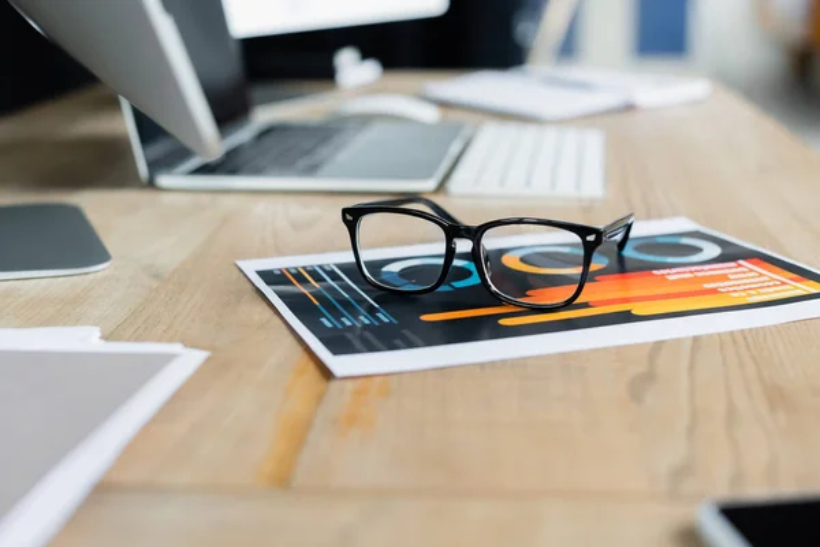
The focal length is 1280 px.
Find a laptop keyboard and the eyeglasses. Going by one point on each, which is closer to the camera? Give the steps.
Laptop keyboard: at (284, 151), depth ≈ 97.9 cm
Eyeglasses: at (495, 252), depth ≈ 73.9 cm
Depths: 73.9 < 97.9
Answer: eyeglasses
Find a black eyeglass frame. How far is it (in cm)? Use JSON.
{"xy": [476, 238], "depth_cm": 66.6}
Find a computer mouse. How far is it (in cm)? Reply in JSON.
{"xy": [390, 108], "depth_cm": 113.1}
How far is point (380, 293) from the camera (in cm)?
68.1
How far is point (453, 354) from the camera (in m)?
0.610
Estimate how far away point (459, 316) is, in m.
0.649
